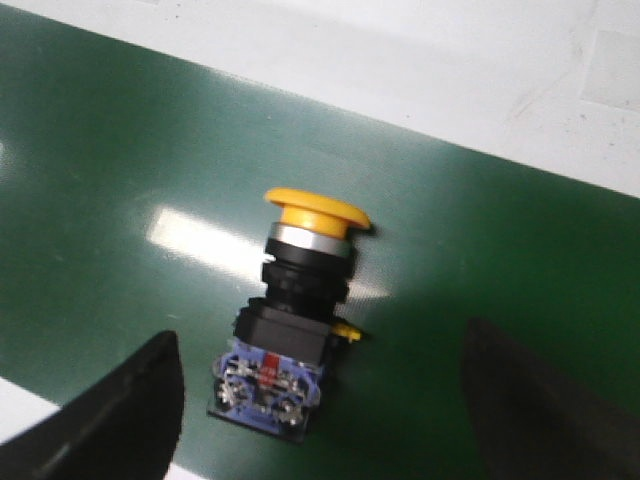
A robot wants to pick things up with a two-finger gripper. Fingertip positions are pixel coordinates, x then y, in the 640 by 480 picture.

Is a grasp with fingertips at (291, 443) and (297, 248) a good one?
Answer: No

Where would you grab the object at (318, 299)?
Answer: [[231, 293], [383, 331]]

